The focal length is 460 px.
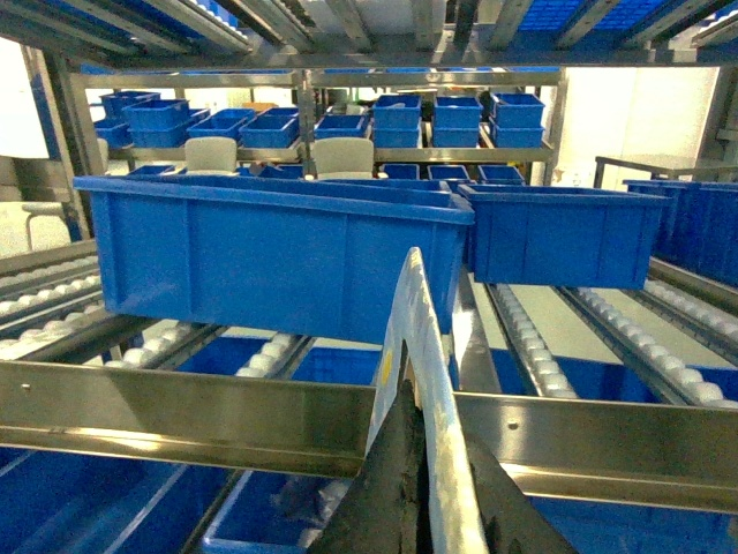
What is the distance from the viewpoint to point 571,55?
1044 millimetres

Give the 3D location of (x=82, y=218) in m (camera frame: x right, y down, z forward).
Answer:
(-0.781, -0.178, 1.199)

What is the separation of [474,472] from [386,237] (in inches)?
17.40

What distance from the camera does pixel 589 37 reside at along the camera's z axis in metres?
1.025

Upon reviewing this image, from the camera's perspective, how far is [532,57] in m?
1.046

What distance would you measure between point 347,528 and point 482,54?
3.793 feet

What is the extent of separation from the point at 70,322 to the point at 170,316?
0.124 metres

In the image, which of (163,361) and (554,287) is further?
(554,287)

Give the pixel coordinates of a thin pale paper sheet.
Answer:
[421,335]

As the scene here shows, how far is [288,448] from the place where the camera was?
446 mm

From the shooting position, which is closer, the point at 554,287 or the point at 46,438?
the point at 46,438

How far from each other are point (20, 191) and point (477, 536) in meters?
1.411

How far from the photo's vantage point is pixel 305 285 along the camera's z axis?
539 millimetres

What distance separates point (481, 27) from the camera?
97.7 cm

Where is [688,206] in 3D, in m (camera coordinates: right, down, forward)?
(0.619, -0.161, 0.923)

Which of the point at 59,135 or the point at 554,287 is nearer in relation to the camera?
the point at 554,287

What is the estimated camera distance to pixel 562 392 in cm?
46.7

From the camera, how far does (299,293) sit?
0.544 meters
